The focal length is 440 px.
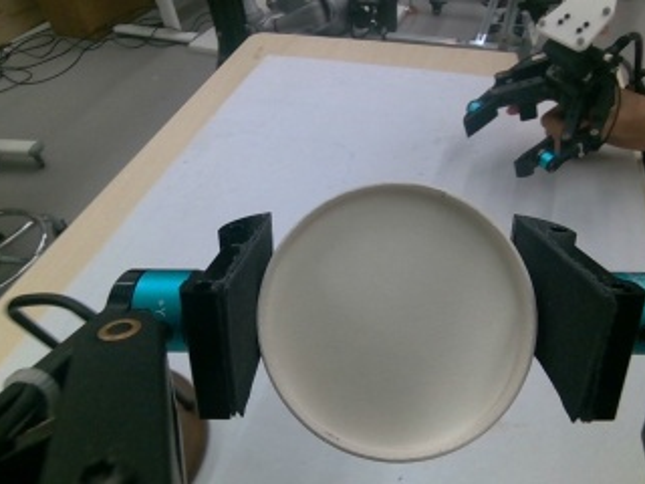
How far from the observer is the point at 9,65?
7.161 ft

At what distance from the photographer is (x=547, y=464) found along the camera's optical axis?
27.2 centimetres

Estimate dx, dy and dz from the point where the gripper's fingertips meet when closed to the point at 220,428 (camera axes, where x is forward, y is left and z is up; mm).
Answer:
(197, 88, -123)

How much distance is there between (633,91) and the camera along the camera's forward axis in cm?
40.7

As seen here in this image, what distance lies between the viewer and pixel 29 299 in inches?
9.31

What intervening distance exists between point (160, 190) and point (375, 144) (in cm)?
24.7

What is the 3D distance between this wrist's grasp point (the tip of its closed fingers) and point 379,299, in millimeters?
24

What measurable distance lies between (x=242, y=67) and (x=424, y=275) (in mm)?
683

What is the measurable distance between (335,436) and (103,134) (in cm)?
189.9

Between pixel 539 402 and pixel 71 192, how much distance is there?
62.34 inches

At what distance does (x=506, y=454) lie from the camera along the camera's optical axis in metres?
0.28

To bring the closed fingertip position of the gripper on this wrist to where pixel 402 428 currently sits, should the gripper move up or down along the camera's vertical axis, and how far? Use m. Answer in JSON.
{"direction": "down", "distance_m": 0.029}

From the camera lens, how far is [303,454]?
0.959 feet

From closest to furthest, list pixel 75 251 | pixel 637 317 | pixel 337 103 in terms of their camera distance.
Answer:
pixel 637 317 < pixel 75 251 < pixel 337 103

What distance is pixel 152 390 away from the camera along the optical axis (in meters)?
0.06

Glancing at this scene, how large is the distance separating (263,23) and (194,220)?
71.99 inches

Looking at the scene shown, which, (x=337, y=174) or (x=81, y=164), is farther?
(x=81, y=164)

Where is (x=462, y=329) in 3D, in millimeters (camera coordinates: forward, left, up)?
(87, -29, -18)

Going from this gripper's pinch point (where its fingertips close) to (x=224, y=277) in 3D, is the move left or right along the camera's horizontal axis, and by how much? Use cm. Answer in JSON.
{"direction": "left", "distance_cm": 3.5}

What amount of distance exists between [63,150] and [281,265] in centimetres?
188.0

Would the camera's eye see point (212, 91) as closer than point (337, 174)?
No

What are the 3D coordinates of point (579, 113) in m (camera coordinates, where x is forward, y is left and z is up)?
(0.370, -0.227, 0.113)

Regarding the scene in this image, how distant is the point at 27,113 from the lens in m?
1.88

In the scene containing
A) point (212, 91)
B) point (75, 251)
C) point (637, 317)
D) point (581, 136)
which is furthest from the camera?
point (212, 91)

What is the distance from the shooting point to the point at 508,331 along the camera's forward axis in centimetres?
8.6

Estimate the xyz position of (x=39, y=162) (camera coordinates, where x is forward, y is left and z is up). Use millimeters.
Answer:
(1610, 997, 282)

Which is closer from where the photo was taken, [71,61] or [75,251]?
[75,251]
